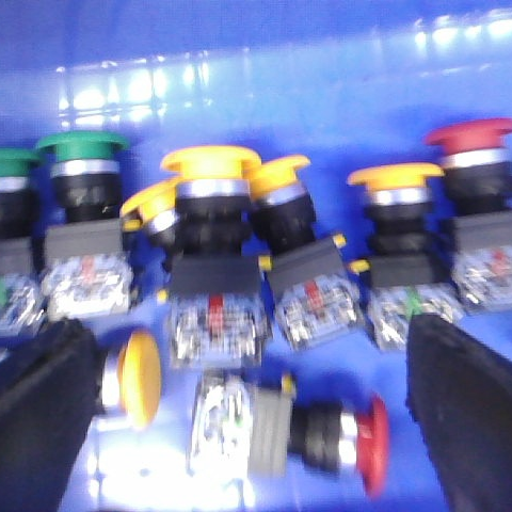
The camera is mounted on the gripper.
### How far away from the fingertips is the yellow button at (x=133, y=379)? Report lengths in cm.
10.3

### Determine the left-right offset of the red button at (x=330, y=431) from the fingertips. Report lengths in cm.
right by 3.5

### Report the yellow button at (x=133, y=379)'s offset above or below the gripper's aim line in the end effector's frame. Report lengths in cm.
down by 5.4

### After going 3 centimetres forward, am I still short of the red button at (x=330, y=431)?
yes

